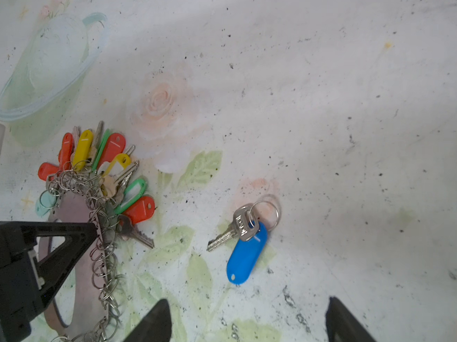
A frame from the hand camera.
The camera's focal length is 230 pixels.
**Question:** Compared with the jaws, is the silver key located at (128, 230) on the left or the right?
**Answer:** Left, as far as I can tell.

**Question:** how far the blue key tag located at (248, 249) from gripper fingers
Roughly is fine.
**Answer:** Around 3in, I'd say.

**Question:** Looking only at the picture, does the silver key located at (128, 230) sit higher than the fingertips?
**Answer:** Yes.

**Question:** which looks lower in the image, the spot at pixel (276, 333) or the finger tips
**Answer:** In the image, the spot at pixel (276, 333) appears lower than the finger tips.

